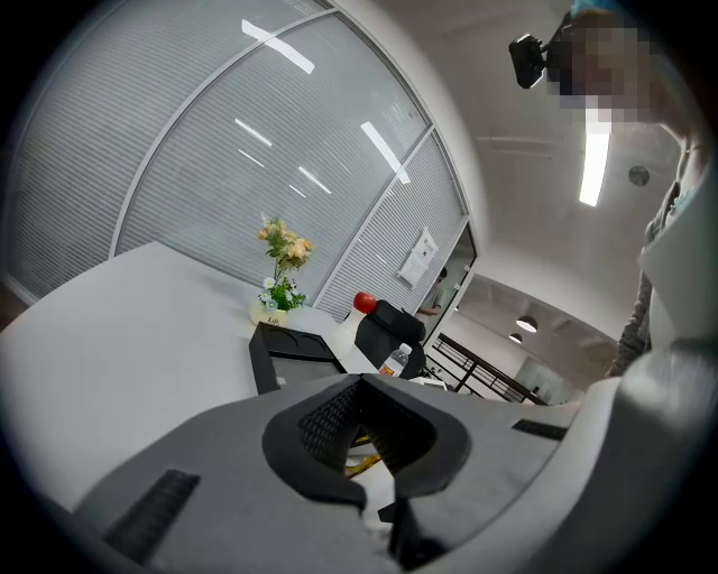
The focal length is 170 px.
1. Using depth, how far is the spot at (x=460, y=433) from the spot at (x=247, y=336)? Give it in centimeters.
Approximately 53.5 cm.
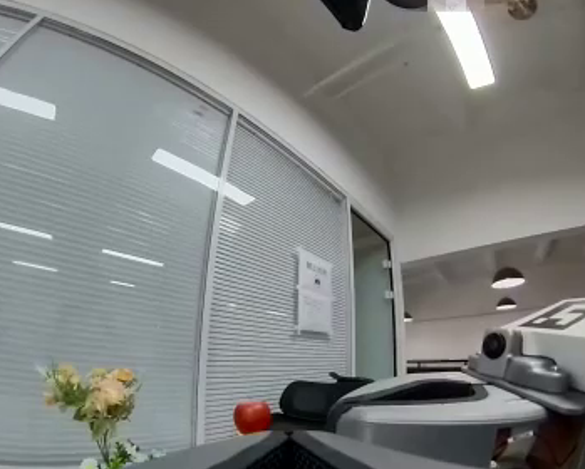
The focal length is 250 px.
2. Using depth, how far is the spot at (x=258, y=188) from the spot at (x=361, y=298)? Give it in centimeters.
Approximately 172.5 cm.
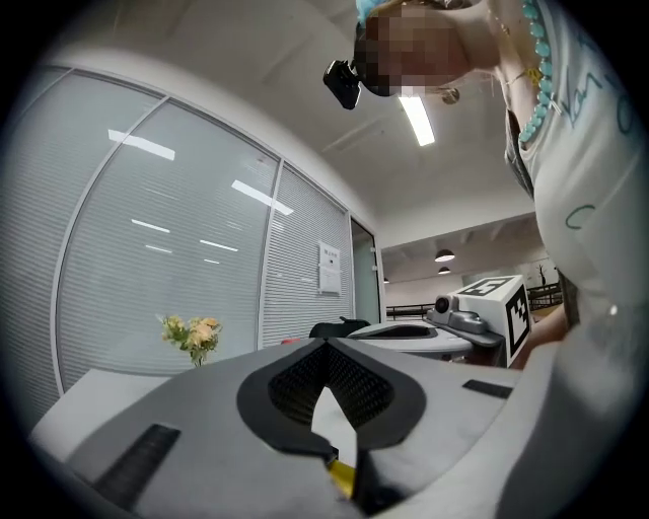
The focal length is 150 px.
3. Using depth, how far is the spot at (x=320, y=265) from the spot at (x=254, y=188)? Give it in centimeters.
Approximately 85.4 cm.
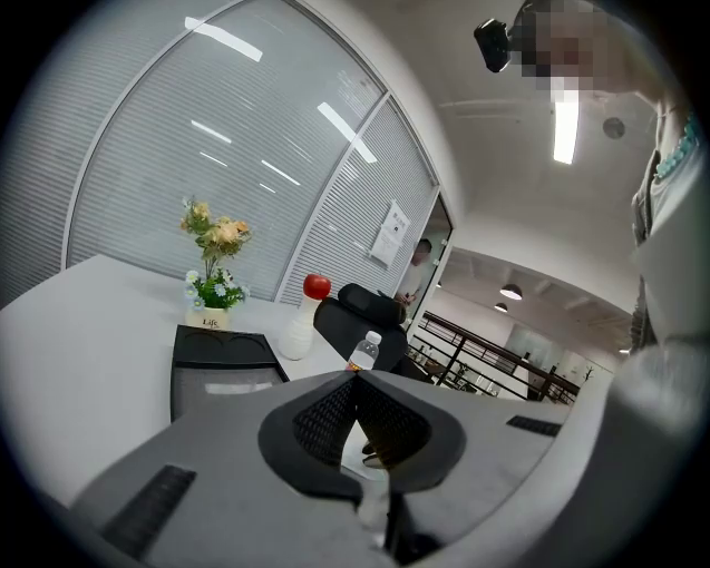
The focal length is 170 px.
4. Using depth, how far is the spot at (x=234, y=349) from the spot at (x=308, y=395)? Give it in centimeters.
Approximately 32.8 cm.
